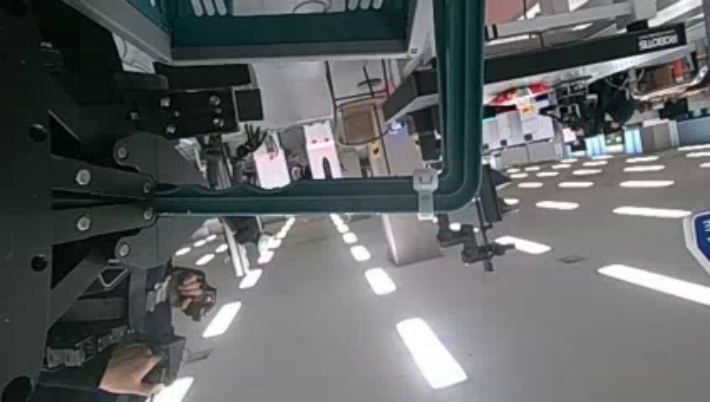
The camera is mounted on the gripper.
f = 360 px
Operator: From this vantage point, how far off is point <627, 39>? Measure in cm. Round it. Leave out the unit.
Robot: 145
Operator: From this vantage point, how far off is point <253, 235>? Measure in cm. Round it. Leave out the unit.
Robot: 243
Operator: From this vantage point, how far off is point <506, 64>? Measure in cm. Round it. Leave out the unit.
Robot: 142
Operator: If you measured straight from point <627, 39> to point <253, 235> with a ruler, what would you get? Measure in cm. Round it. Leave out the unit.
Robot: 221
